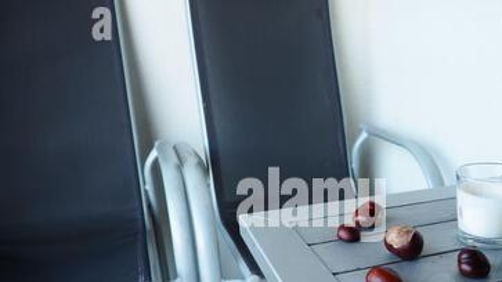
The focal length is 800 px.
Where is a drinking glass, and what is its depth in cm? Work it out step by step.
Position in the image: (491, 203)
Opposite edges: (484, 248), (498, 163)
Span in pixels = √((498 - 484)² + (248 - 163)²) = 86 px
True span ≈ 8.2 cm
Depth = focal length × true span / span in pixels = 800 × 8.2 / 86 = 76.3 cm
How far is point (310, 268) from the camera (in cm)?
74.2
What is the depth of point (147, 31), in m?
1.47
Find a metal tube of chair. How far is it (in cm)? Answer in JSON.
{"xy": [187, 279], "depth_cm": 116.3}
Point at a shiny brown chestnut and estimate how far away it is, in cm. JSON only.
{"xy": [385, 281], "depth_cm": 69.5}
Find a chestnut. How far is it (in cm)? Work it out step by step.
Position in the image: (404, 242)
Opposite edges: (385, 234), (421, 250)
Span in pixels = √((421 - 385)² + (250 - 234)²) = 39 px
True span ≈ 3.7 cm
Depth = focal length × true span / span in pixels = 800 × 3.7 / 39 = 75.9 cm
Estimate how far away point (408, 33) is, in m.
1.44
